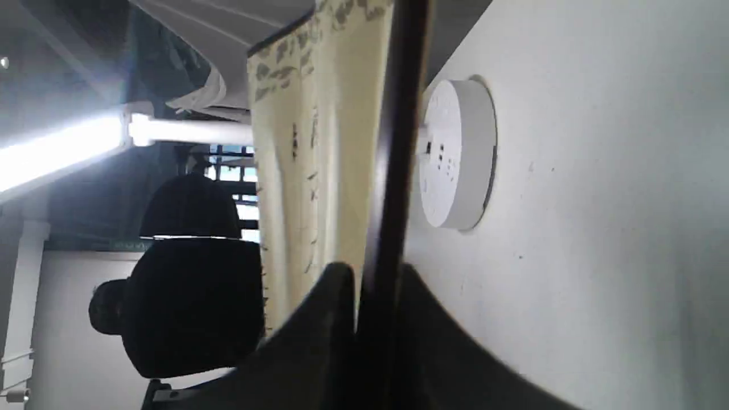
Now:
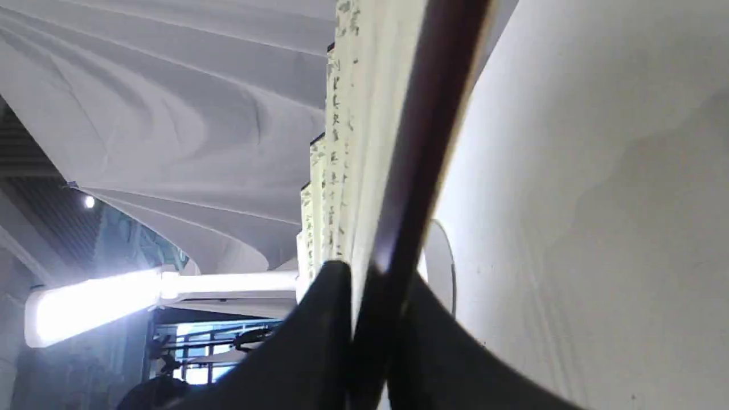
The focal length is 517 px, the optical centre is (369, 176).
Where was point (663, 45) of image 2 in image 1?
out of view
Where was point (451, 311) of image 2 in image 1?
[488, 203]
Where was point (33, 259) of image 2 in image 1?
[61, 46]
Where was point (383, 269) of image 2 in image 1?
moved
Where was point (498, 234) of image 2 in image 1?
[583, 132]
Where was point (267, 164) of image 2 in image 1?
out of view
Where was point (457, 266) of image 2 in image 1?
[507, 151]
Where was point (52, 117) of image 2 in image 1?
out of view
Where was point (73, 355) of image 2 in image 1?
hidden
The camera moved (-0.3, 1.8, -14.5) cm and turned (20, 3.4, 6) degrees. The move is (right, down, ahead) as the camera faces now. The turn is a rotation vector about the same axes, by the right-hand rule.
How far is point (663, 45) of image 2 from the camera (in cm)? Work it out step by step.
In image 1: out of view, so can't triangulate
Estimated depth: about 25.8 cm
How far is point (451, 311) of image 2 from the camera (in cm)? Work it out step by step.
In image 1: (488, 203)
Lens distortion: small
With the camera's turn undone = (488, 203) rotated by (-20, -3.4, -6) degrees = (476, 381)
Shift in y = 381 - 311 = 70 px
Pixels from centre = 381 - 176 = 205 px
Depth = (focal length * move down - pixels from centre * move ahead) / shift = (517 * 1.8 - 205 * (-14.5)) / 70 = (930.6 - (-2972.5)) / 70 = 3903.1 / 70 = 55.8 cm
